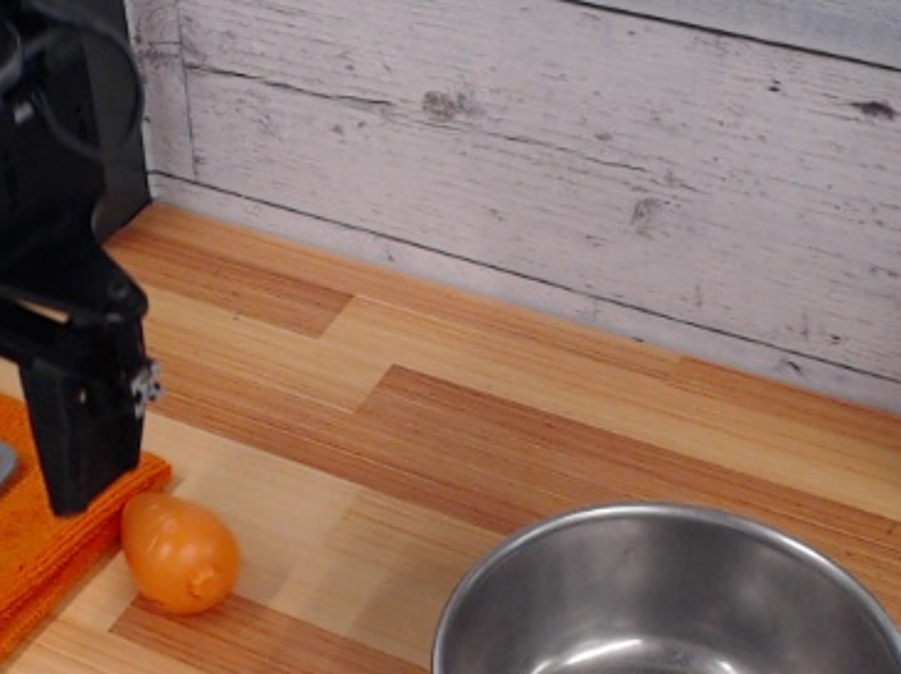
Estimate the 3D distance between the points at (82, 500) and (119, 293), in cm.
5.8
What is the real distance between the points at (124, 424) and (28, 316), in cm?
3.6
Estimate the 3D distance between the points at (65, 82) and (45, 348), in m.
0.06
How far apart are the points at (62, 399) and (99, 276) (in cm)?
2.9
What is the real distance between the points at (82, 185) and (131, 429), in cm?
6.0
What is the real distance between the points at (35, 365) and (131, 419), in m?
0.04
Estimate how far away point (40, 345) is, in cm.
34.8
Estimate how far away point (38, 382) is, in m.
0.34
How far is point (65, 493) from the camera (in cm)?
36.3
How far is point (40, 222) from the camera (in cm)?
34.7
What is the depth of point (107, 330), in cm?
33.4
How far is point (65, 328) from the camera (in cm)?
33.9
